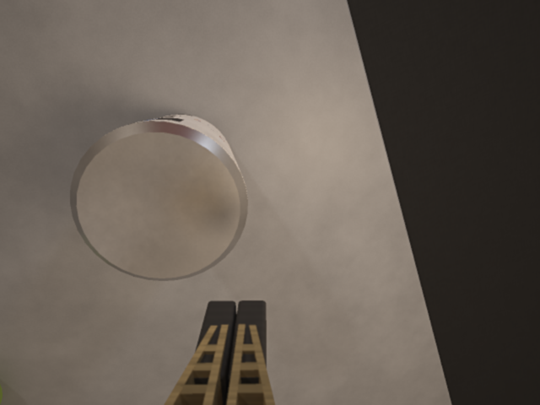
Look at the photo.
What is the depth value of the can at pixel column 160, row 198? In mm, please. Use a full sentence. From where the picture was taken, the can at pixel column 160, row 198 is about 121 mm away.
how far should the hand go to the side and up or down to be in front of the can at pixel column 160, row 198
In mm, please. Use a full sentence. For the TCP to aim directly at the can at pixel column 160, row 198, the required in-plane correction is 36 mm left and 24 mm up.
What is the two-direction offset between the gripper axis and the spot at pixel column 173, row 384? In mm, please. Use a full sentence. To line the gripper up with the spot at pixel column 173, row 384, it should move 87 mm left and 213 mm down.
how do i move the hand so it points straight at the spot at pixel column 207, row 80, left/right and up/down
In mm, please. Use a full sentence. Lining up the fingers on the spot at pixel column 207, row 80 means moving them 34 mm left and 70 mm up.
